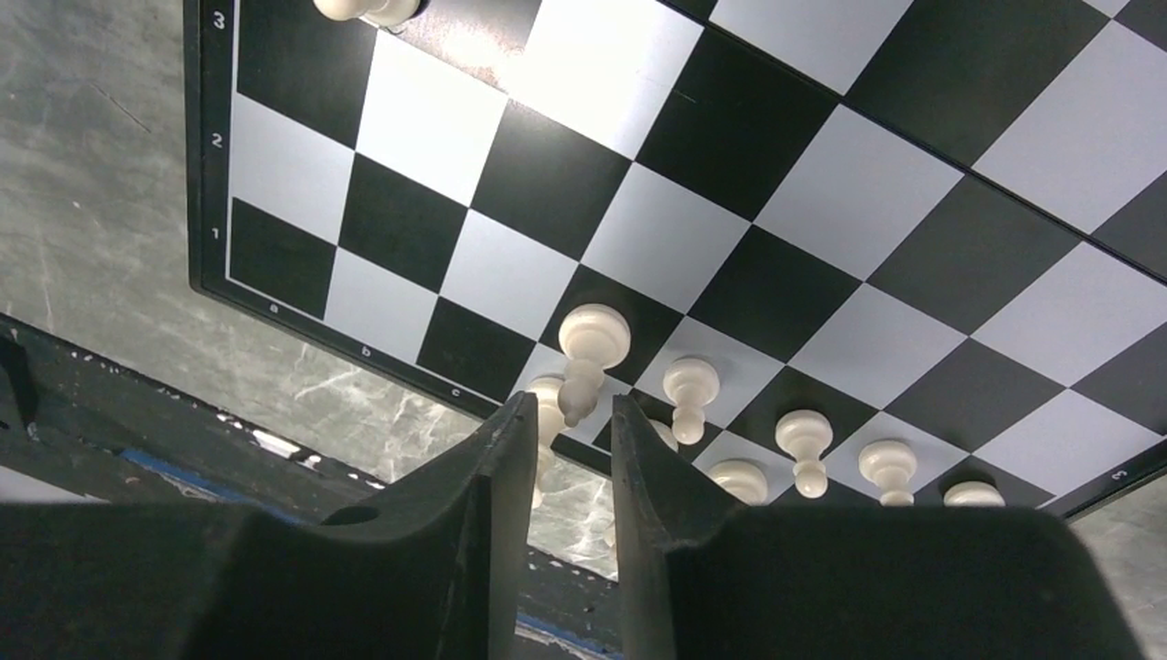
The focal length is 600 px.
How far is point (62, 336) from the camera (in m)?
0.25
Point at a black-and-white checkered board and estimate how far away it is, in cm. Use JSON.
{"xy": [844, 182], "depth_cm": 13.1}
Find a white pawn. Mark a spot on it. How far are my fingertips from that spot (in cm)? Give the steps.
Where the fingertips would meet: at (571, 402), depth ≈ 14.9 cm
White pawn: at (804, 433), depth ≈ 17.0 cm
Forward = object depth - fingertip depth = 17.0 - 14.9 = 2.1 cm
Right of the fingertips ≈ 6.6 cm
Down from the fingertips ≈ 1.2 cm
Total distance = √(forward² + right² + down²) = √(2.1² + 6.6² + 1.2²) = 7.0 cm
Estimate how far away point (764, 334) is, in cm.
16.0
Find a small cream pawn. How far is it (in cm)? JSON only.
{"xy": [885, 457], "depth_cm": 17.2}
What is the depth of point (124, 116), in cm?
17.6
